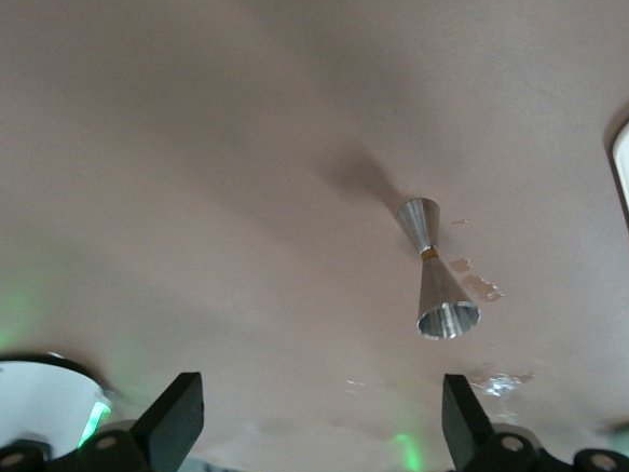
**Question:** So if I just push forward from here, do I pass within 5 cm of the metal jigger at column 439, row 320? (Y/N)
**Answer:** N.

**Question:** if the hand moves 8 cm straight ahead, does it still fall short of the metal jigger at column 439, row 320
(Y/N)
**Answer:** Y.

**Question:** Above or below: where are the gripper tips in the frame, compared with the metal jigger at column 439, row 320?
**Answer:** Below.

